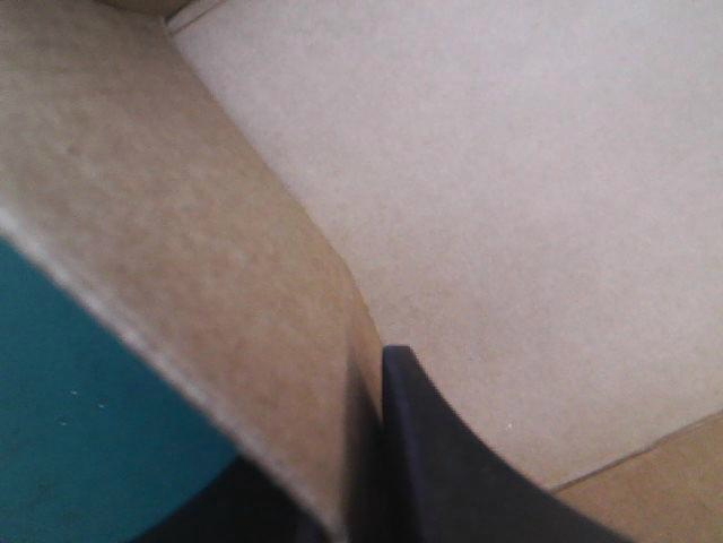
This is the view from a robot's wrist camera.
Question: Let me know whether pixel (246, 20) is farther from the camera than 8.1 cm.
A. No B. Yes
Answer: B.

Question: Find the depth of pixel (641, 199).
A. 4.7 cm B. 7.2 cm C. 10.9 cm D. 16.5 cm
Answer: D.

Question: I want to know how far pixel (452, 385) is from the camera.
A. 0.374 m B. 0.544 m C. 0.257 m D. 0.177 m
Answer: D.

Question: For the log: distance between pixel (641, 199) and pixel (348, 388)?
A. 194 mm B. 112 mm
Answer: B.

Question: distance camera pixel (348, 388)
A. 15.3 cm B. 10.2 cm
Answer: B.

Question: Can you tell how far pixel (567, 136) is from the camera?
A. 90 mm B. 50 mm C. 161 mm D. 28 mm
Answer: C.

